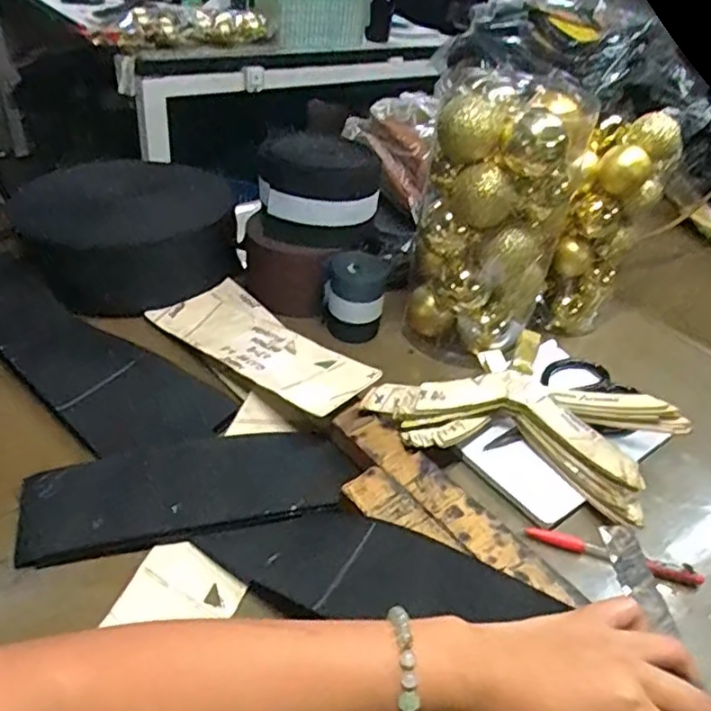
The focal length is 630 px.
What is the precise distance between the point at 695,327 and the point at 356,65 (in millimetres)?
1310

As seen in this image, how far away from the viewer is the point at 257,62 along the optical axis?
1.511 m

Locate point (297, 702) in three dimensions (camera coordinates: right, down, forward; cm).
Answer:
(-2.8, 16.9, 30.8)

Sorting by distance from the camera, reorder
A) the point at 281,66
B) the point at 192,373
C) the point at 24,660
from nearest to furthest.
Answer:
the point at 24,660 → the point at 192,373 → the point at 281,66

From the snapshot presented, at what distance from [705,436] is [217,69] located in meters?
1.308

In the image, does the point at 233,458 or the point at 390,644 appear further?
the point at 233,458

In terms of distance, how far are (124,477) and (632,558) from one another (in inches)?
14.57

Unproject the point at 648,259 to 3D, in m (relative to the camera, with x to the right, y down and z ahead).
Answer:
(0.392, -0.128, 0.843)

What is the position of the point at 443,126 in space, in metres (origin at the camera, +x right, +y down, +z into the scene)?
(0.075, -0.197, 0.540)

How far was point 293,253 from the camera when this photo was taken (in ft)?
2.278

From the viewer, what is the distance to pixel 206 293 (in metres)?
0.709

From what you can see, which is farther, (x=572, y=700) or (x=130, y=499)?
(x=130, y=499)

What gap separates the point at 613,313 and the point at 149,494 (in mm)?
571

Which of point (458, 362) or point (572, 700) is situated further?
point (458, 362)

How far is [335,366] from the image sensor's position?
564 millimetres

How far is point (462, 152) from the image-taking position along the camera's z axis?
55.7cm

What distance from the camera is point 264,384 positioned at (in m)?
0.566

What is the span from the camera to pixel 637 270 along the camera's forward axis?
2.687 ft

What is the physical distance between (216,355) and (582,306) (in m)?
0.412

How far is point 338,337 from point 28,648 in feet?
1.473

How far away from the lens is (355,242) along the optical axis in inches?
27.48

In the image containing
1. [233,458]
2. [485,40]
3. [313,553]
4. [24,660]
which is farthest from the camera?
[485,40]

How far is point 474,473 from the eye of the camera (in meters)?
0.548
